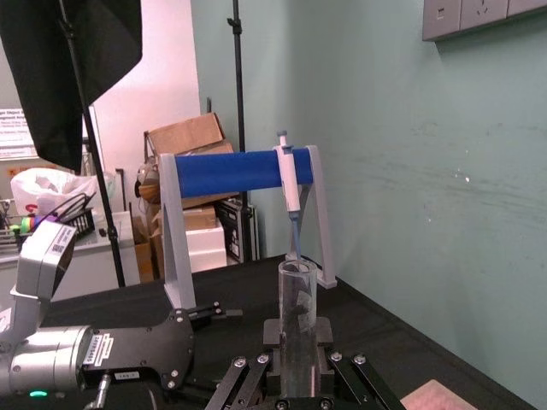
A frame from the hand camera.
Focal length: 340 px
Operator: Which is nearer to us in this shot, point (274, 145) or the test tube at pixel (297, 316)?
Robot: The test tube at pixel (297, 316)
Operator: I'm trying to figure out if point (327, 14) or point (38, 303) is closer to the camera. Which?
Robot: Point (38, 303)
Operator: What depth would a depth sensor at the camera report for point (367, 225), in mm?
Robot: 1027 millimeters
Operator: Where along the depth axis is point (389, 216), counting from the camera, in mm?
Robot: 942 millimeters
